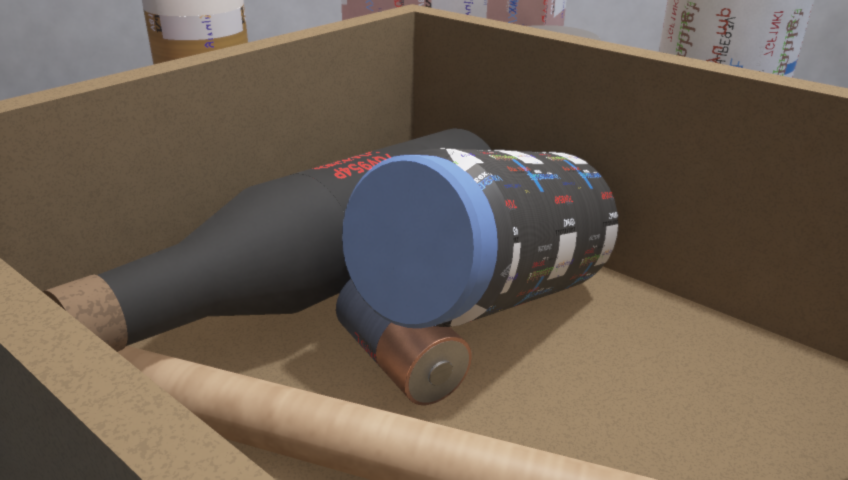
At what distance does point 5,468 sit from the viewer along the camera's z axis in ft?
0.648

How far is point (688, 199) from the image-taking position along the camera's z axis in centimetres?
34.2

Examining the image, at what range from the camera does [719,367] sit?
0.317m

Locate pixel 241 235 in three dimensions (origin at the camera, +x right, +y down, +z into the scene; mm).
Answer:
(-74, -2, 284)

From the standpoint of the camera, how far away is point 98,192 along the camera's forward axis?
295 mm

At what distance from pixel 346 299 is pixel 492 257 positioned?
0.090 m

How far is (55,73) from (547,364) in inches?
30.71

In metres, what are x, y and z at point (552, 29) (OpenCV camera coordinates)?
(0.081, -0.133, 0.445)

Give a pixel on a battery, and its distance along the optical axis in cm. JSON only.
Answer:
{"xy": [407, 351], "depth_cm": 28.0}

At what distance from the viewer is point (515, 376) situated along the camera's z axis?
12.20 inches

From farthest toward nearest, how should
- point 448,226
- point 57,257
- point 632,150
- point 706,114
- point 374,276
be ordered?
point 632,150, point 706,114, point 57,257, point 374,276, point 448,226

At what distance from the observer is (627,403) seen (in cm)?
29.6

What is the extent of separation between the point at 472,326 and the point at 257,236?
115 millimetres

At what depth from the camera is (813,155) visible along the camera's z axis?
297mm

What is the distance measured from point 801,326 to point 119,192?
315 millimetres

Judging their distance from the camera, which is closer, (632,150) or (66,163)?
(66,163)

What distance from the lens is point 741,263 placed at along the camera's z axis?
0.336m

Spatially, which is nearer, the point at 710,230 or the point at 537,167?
the point at 537,167
